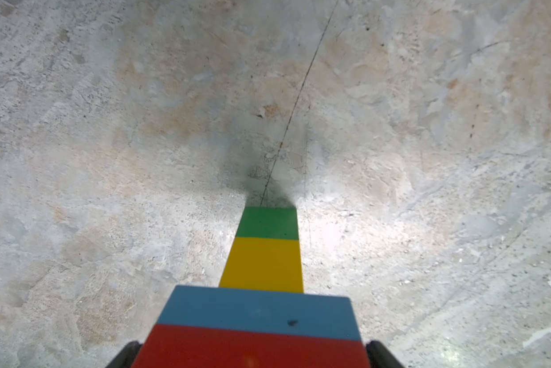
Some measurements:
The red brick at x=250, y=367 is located 20 mm from the end effector's fingertips.
